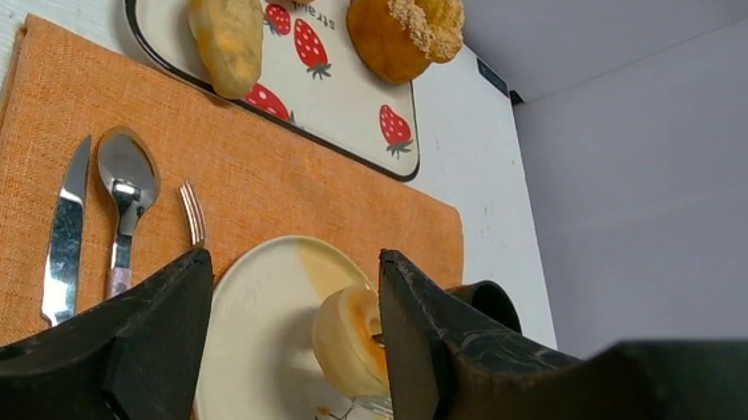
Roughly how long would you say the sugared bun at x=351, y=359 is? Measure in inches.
2.8 inches.
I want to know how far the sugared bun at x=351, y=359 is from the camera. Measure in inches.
13.1 inches.
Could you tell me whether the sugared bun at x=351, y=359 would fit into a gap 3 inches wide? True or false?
True.
